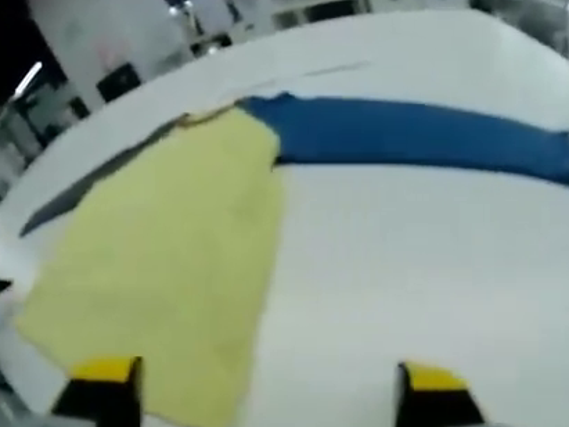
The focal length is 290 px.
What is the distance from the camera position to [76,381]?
67 mm

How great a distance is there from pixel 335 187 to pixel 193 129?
0.289 meters

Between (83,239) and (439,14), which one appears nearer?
(83,239)

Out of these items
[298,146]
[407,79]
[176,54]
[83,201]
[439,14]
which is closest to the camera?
[298,146]

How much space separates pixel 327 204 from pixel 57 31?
3.525m

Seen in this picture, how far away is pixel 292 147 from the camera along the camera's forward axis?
294 mm

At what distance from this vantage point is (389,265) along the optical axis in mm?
171

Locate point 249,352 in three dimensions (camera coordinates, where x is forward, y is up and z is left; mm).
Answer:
(156, -82, 19)

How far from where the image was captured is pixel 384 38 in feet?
1.758

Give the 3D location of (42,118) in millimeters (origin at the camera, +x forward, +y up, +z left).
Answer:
(3901, 1914, 4580)

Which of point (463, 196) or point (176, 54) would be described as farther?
point (176, 54)

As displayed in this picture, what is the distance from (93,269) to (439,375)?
0.318 metres

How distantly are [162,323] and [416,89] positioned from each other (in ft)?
1.240

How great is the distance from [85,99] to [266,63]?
9.882ft

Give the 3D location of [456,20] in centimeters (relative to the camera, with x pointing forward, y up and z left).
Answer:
(57.9, 54.9, -49.5)

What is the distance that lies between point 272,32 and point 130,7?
157.0 cm

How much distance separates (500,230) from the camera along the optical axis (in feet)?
0.515

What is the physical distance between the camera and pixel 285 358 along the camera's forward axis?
0.149m

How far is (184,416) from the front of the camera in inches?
5.24

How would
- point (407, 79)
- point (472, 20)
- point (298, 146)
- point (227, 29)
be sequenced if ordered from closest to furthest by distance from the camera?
point (298, 146)
point (407, 79)
point (472, 20)
point (227, 29)

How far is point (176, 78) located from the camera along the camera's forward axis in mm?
933

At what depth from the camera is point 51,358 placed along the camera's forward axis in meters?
0.189

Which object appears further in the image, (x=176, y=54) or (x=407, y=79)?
(x=176, y=54)
